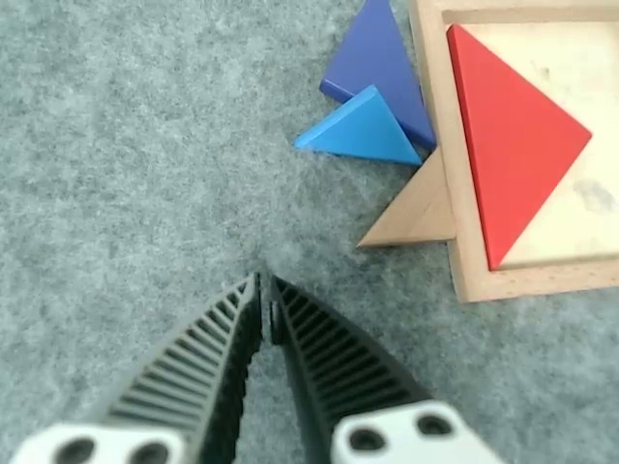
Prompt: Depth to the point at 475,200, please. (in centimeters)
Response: 15.5

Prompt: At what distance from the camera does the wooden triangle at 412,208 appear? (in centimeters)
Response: 15.3

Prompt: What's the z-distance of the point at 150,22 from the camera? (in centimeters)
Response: 16.1

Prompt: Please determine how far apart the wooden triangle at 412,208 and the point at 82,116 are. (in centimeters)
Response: 11.9

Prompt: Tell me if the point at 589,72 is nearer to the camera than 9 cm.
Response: no

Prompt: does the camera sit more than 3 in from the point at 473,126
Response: yes

